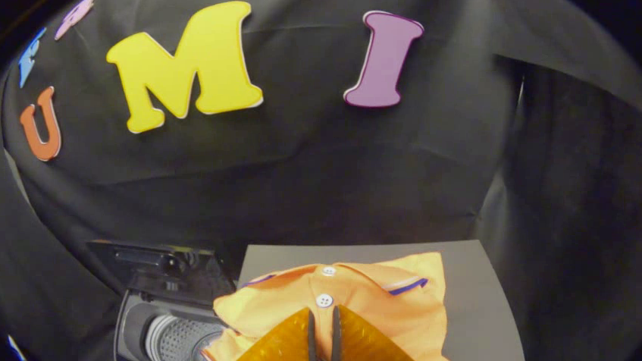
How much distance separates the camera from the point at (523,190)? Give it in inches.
About 18 in.
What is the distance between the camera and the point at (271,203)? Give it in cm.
Approximately 69 cm.
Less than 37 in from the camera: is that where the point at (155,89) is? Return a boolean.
true
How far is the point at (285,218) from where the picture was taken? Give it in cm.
Somewhere near 73 cm.
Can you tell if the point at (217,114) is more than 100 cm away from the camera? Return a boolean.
false
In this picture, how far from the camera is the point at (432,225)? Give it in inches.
I'd estimate 28 in.
